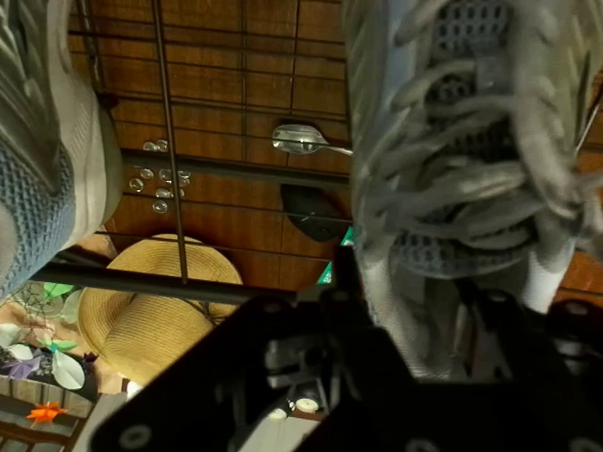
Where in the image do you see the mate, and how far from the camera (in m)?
(6, 119), 0.161 m

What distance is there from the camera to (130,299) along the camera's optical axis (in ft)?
2.398

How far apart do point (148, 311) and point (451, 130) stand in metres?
0.610

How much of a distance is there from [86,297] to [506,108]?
72.8cm

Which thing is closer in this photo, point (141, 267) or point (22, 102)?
point (22, 102)

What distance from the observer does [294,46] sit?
51.8 cm

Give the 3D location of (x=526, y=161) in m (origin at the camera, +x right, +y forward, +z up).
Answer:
(0.062, 0.127, 0.018)

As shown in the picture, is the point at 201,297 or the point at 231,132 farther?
the point at 231,132

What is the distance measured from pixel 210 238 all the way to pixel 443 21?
593mm

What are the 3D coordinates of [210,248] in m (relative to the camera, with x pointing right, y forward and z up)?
(-0.135, 0.688, -0.033)

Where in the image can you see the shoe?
[464, 169]

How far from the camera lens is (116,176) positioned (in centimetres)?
25.0

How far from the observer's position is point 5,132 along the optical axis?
0.162 meters

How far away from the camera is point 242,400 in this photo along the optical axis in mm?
103

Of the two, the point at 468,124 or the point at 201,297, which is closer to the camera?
the point at 468,124

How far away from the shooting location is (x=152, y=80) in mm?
559

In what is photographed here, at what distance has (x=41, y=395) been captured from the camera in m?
1.621

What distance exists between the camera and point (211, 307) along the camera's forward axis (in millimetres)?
695

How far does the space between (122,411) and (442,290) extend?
0.335 ft
